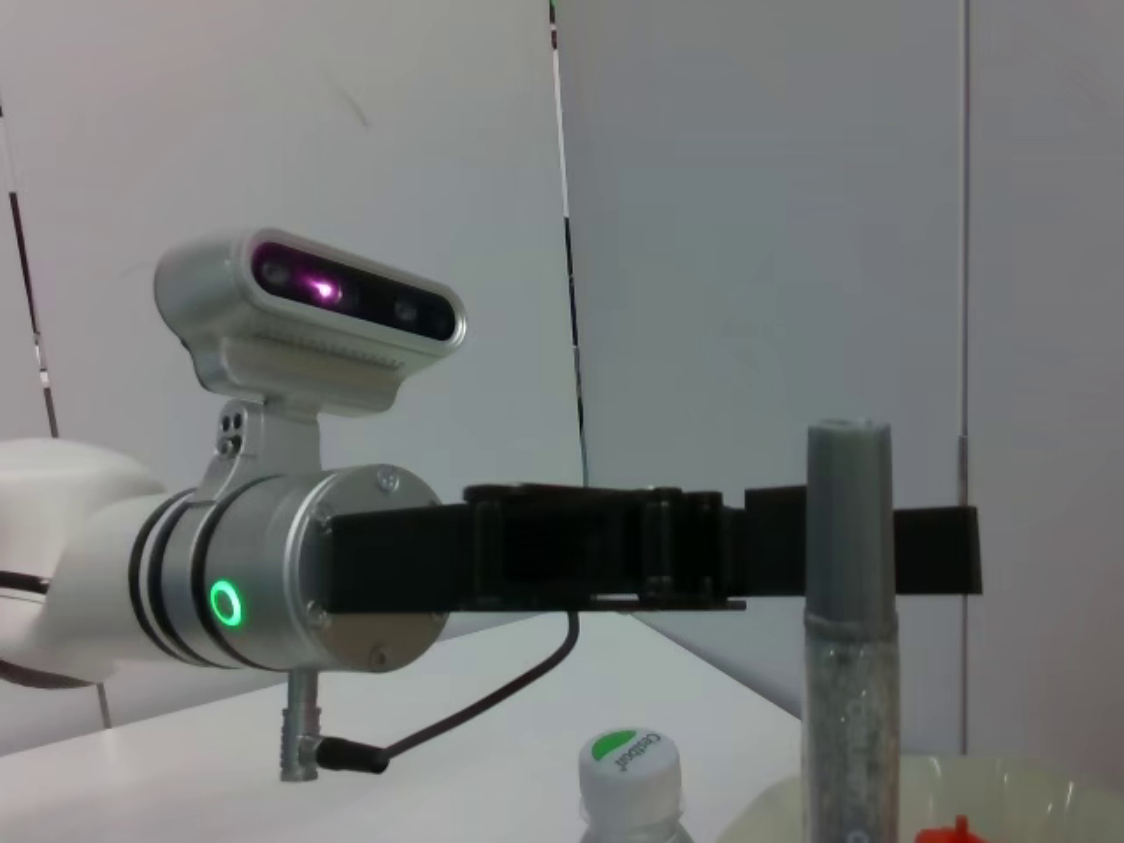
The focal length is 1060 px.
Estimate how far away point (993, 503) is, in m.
0.563
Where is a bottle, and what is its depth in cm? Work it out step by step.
Position in the image: (629, 777)
Opposite edges: (580, 787), (680, 784)
Apparent size = sqrt((680 - 580)^2 + (787 - 784)^2) = 100 px
Actual size ≈ 3.1 cm
Depth = focal length * actual size / apparent size = 1060 * 3.1 / 100 = 32.9 cm
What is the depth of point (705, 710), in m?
0.739
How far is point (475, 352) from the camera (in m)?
0.872
